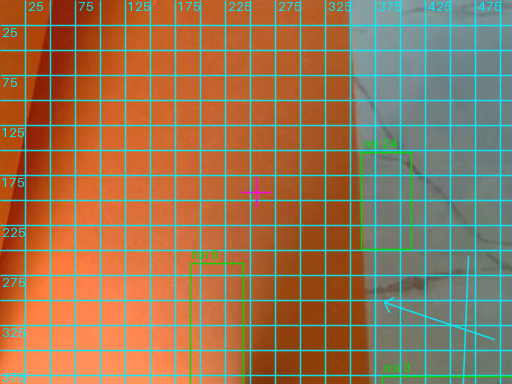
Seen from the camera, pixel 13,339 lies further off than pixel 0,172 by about 2.6 centimeters.
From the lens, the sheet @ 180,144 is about 7.4 centimeters away.
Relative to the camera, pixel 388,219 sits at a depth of 6.7 centimeters.
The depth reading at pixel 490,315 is 6.6 centimeters.
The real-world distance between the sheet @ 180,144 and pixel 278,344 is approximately 3.1 centimeters.
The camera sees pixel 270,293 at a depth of 7.9 centimeters.
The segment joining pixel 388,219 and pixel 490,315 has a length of 1.5 centimeters.
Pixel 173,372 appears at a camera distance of 9.5 centimeters.
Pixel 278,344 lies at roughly 8.2 centimeters from the camera.
